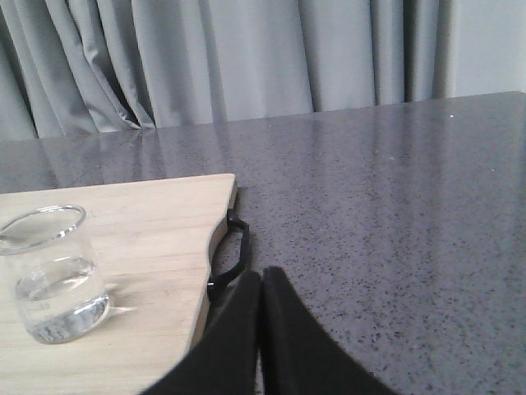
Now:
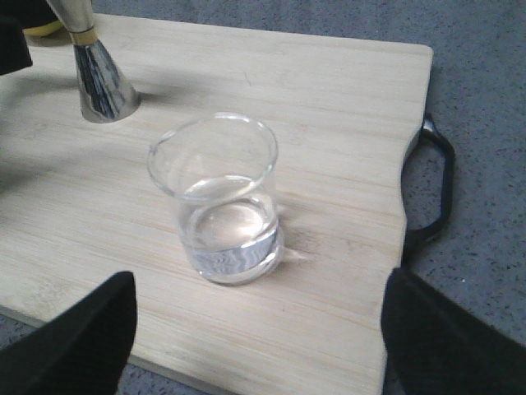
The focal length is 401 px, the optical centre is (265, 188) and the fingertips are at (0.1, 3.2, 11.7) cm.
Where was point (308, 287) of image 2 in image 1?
[132, 325]
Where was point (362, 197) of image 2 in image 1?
[178, 263]
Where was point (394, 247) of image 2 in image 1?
[200, 284]
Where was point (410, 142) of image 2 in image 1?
[217, 227]
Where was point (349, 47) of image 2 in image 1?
[174, 183]
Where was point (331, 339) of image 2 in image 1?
[147, 350]
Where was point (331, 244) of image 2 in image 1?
[152, 296]
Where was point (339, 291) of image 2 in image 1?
[155, 321]
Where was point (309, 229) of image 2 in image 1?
[135, 291]
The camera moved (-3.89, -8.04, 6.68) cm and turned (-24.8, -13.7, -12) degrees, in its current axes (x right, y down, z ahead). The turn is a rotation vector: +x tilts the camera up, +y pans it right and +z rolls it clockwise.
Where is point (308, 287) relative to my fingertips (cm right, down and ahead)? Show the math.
Same point in image 1: (132, 325)
Lens distortion: small
With the camera's turn undone = (132, 325) rotated by (24.8, 13.7, 12) degrees = (230, 126)
Shift in y = 126 − 287 = -161 px
Pixels from centre = 126 − 188 = -62 px
Depth = (focal length × move down − pixels from centre × move ahead) / shift = (401 × (-8.04) − (-62) × 6.68) / (-161) = (-3224.04 − (-414.16)) / (-161) = -2809.88 / (-161) = 17.5 cm
Right of the camera = (x − centre x) × depth / focal length = (308 − 265) × 17.5 / 401 = 1.9 cm
Down from the camera = (y − centre y) × depth / focal length = (287 − 188) × 17.5 / 401 = 4.3 cm
From the fingertips = (right, down, depth) − fingertips = (1.9, 4.3, 17.5) − (0.1, 3.2, 11.7) = (1.8, 1.1, 5.8) cm
Between the fingers? no
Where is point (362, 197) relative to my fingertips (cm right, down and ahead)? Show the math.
Same point in image 1: (178, 263)
Lens distortion: small
With the camera's turn undone = (178, 263) rotated by (24.8, 13.7, 12) degrees = (280, 77)
Shift in y = 77 − 197 = -120 px
Pixels from centre = 77 − 188 = -111 px
Depth = (focal length × move down − pixels from centre × move ahead) / shift = (401 × (-8.04) − (-111) × 6.68) / (-120) = (-3224.04 − (-741.48)) / (-120) = -2482.56 / (-120) = 20.7 cm
Right of the camera = (x − centre x) × depth / focal length = (362 − 265) × 20.7 / 401 = 5.0 cm
Down from the camera = (y − centre y) × depth / focal length = (197 − 188) × 20.7 / 401 = 0.5 cm
From the fingertips = (right, down, depth) − fingertips = (5.0, 0.5, 20.7) − (0.1, 3.2, 11.7) = (4.9, -2.7, 9.0) cm
Between the fingers? no
